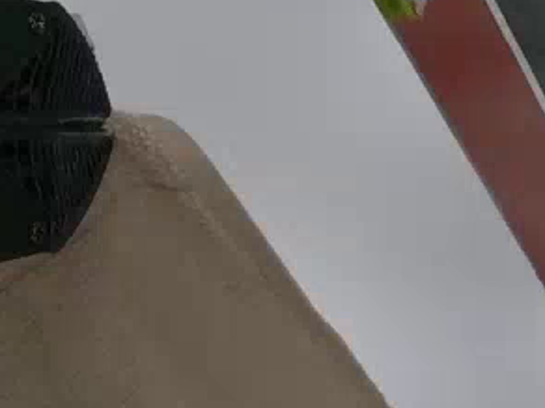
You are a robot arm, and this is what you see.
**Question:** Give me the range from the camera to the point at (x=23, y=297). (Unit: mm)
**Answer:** 257 mm

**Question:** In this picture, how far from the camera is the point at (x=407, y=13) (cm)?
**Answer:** 192.8 cm

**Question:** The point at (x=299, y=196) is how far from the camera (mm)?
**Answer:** 387 mm

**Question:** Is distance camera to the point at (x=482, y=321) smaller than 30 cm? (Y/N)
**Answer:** N

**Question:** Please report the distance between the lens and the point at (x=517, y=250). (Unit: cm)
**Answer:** 57.0 cm

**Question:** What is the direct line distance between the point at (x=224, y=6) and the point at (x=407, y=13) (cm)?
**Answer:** 165.7 cm

